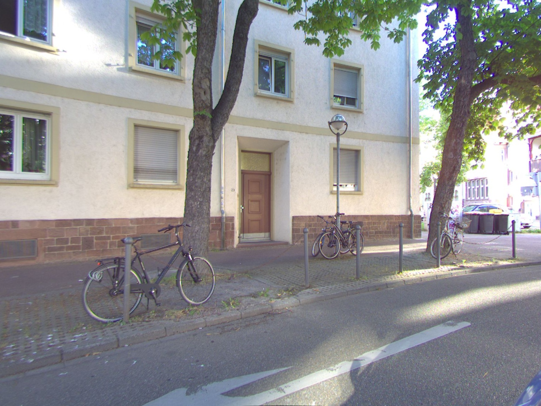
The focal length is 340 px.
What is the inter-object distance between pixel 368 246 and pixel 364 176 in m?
2.93

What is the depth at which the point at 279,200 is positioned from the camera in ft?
38.4

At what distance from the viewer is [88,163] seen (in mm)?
8493

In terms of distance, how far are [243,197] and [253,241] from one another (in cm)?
146

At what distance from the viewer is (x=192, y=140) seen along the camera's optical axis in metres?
6.28

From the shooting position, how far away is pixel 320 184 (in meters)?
11.9

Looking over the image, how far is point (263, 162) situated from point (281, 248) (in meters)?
3.67

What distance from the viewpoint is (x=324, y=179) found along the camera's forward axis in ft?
39.4

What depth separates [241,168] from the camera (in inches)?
448

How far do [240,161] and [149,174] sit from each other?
302 cm

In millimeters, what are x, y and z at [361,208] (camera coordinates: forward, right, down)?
(12600, 3470, 197)

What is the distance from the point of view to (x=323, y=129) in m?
11.9

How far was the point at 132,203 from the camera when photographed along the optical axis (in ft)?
29.6

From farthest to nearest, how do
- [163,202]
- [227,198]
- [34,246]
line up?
[227,198], [163,202], [34,246]

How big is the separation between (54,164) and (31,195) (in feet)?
2.69

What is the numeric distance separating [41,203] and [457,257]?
1030 centimetres

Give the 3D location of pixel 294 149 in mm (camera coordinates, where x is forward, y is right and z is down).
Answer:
(11481, 824, -1758)

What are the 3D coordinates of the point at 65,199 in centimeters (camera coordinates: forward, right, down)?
(820, -485, -8)

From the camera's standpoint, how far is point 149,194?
9.27 metres

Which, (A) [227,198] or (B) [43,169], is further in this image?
(A) [227,198]

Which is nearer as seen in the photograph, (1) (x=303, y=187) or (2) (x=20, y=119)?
(2) (x=20, y=119)

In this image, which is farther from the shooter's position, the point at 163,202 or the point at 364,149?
the point at 364,149

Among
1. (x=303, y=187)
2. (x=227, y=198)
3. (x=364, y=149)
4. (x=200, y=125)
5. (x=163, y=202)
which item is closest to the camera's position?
(x=200, y=125)
